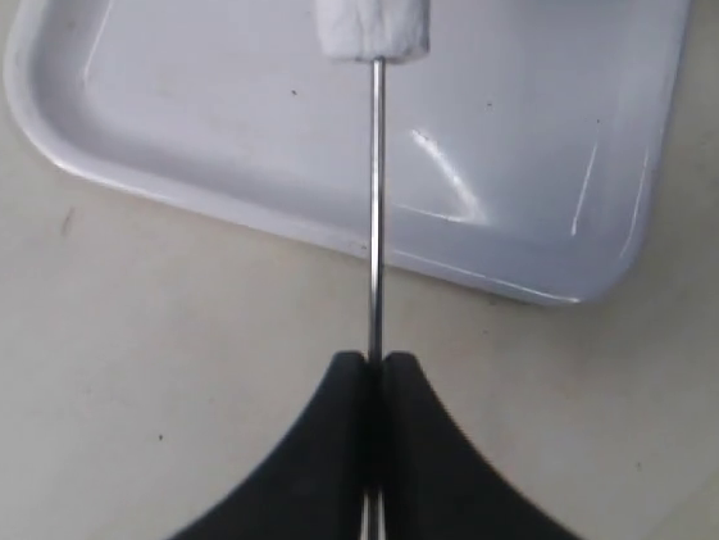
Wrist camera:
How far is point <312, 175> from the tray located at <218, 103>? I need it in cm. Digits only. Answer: 3.5
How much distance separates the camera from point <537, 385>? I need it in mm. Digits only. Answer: 206
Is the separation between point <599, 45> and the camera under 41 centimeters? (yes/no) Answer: Yes.
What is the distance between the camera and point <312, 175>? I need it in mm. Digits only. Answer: 191
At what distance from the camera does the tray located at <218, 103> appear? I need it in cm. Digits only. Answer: 18.6
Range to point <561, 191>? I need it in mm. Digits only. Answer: 210
